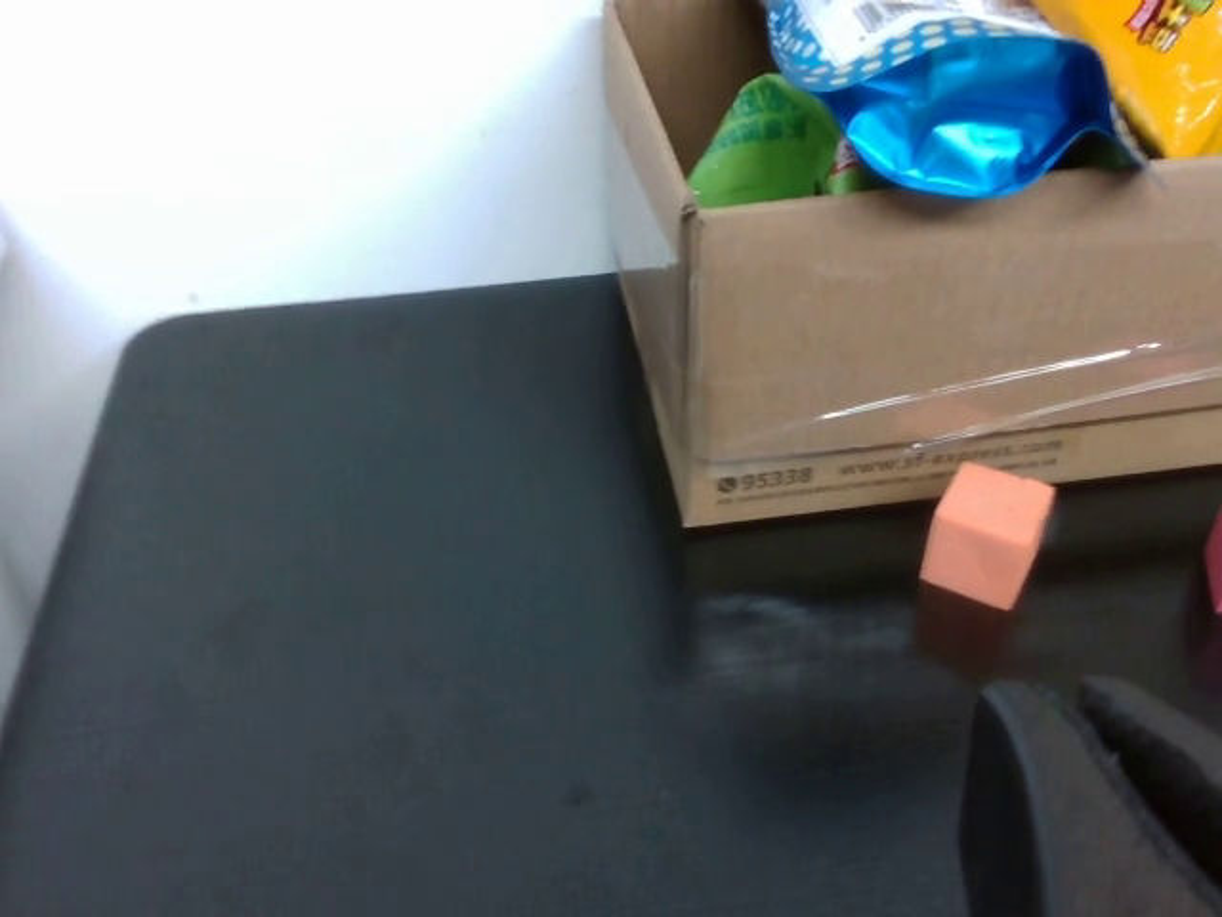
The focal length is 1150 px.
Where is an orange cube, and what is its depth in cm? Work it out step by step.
Location: (990, 516)
Edges: (965, 597), (1007, 471)
Apparent size = sqrt((1007 - 965)^2 + (597 - 471)^2) = 133 px
Real size ≈ 5.2 cm
Depth = focal length * real size / apparent size = 1150 * 5.2 / 133 = 45.0 cm
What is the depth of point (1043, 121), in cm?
37.8
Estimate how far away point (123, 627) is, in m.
0.463
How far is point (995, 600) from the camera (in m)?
0.453
